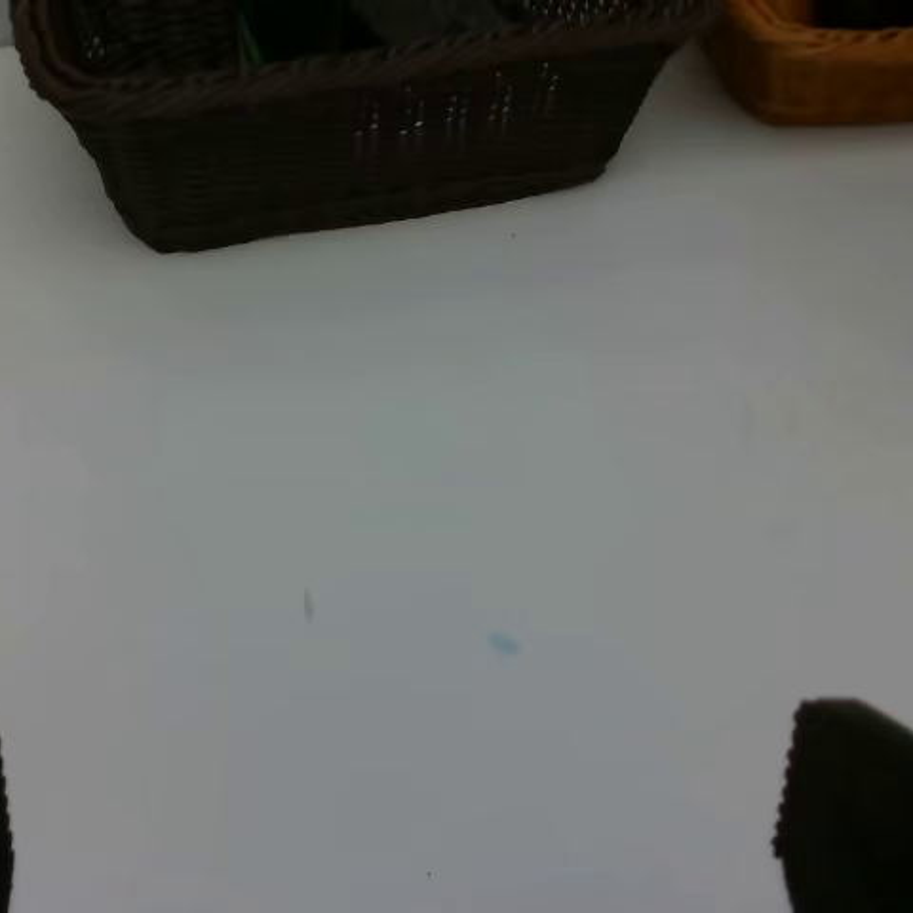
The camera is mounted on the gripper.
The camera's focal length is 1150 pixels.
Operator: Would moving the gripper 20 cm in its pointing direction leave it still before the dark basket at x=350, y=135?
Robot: Yes
